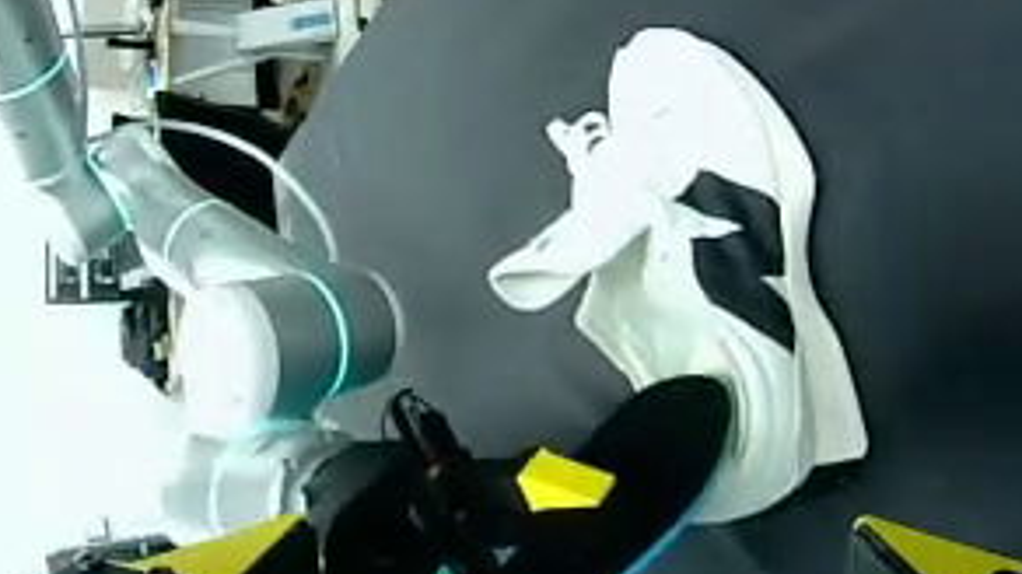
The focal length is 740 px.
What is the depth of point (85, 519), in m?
2.347
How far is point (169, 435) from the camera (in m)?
2.700
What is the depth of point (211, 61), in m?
2.940
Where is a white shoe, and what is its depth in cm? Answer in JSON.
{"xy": [680, 232], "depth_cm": 36.5}
